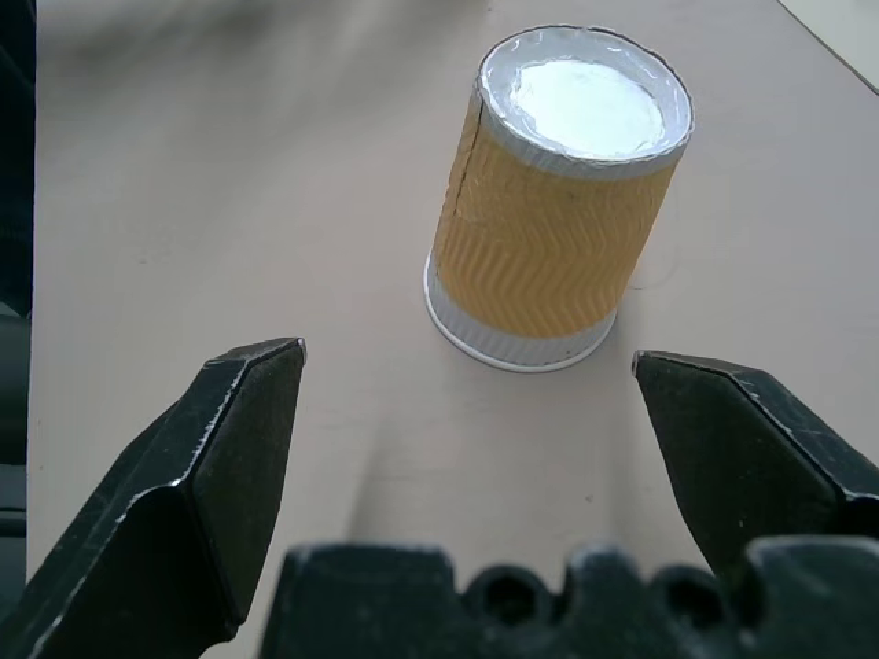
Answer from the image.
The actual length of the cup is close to 10.0 centimeters.
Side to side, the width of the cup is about 5.6 centimeters.
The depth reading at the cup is 14.1 centimeters.
